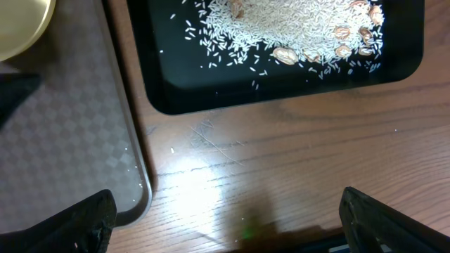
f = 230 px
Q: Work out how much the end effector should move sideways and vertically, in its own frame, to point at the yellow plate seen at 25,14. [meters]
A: Move 0.21 meters left and 0.08 meters up.
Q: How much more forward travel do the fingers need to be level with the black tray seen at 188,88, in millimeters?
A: Something like 182 millimeters.
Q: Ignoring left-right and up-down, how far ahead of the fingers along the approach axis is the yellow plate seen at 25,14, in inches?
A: Still 8 inches.
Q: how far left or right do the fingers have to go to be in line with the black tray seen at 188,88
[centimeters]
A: It's 4 centimeters left.
